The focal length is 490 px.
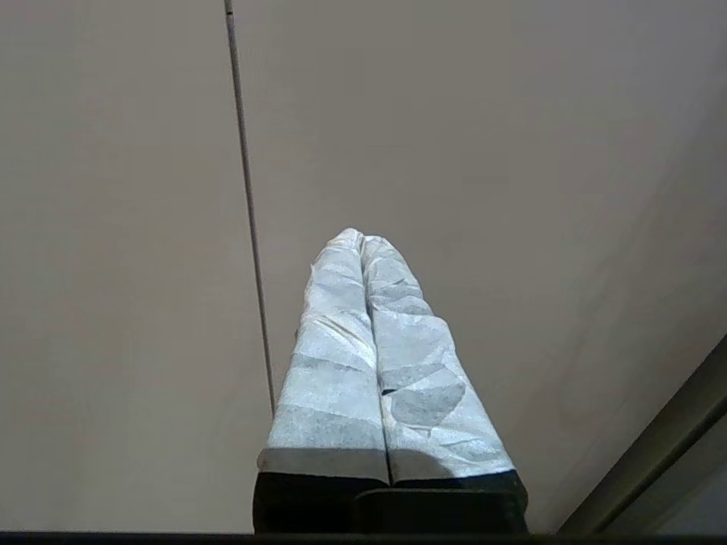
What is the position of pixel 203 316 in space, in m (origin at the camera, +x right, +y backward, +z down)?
(-0.167, -0.504, 0.046)

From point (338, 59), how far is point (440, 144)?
11.7 centimetres

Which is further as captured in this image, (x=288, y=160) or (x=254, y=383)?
(x=254, y=383)

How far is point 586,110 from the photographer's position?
0.449 meters

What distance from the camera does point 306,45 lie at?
364 mm

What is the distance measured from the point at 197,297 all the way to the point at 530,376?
447 mm

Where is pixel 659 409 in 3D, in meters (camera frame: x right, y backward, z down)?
(0.458, -0.812, 0.215)

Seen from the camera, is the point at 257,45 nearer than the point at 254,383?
Yes

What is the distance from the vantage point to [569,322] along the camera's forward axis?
2.051 ft

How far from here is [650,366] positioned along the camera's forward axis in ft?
2.383

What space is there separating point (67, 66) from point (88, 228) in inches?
5.38

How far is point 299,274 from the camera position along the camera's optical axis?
48.2 cm

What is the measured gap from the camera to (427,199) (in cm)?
47.3

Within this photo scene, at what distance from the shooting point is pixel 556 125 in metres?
0.451

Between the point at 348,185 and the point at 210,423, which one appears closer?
the point at 348,185

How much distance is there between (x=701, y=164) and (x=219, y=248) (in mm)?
472

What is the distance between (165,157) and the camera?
1.282 ft

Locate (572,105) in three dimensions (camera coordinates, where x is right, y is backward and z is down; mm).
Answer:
(176, -442, -142)

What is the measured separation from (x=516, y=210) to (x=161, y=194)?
332 millimetres

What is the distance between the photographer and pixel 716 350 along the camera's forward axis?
0.742m

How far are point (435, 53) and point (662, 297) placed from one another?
43.9 centimetres
